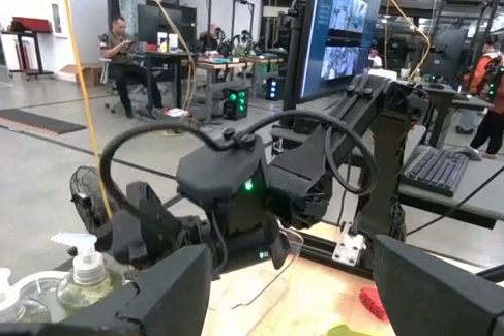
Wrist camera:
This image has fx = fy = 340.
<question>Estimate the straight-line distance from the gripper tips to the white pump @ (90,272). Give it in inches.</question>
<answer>11.4 in</answer>
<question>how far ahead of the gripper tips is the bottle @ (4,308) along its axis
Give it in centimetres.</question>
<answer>12.6 cm</answer>
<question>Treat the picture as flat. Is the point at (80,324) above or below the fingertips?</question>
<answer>below</answer>
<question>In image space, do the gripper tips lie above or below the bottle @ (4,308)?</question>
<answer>above</answer>
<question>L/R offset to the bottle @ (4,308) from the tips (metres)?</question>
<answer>0.219 m left</answer>
